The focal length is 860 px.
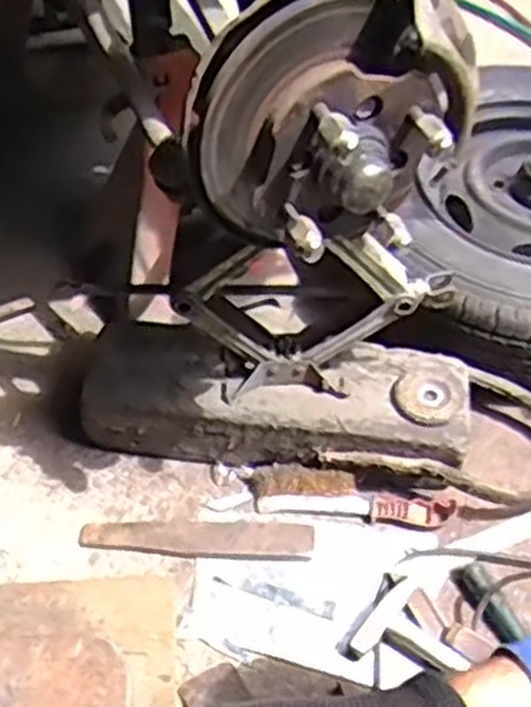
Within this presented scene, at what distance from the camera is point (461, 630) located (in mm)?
852

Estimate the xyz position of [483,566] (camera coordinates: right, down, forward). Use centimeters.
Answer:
(23.7, 23.1, 90.9)

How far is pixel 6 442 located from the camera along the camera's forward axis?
1.03m

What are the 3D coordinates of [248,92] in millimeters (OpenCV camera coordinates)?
(-11, -180, 646)

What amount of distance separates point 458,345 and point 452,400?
106 millimetres

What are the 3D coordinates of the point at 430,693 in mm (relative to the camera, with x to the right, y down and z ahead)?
(60, 124, 298)

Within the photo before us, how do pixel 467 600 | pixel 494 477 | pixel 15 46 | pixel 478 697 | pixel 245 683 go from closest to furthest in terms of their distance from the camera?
pixel 478 697
pixel 245 683
pixel 467 600
pixel 494 477
pixel 15 46

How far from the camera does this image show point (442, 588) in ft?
3.00

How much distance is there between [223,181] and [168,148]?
5.6 cm

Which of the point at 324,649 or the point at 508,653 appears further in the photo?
the point at 324,649

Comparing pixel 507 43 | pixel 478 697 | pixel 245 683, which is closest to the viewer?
pixel 478 697

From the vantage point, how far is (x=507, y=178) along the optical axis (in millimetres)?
1215

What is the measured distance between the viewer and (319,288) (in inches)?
35.96

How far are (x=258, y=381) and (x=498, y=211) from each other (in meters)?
0.42

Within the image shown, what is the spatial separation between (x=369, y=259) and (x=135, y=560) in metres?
0.40

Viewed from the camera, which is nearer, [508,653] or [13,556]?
[508,653]

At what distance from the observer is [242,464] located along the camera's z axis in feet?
3.27

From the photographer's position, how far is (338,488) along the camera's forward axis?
0.97m

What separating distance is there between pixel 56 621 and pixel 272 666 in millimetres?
220

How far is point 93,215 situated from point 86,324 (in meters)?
0.18

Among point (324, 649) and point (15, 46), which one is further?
point (15, 46)

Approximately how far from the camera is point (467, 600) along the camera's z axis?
903mm

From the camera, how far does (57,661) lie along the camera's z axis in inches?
22.77
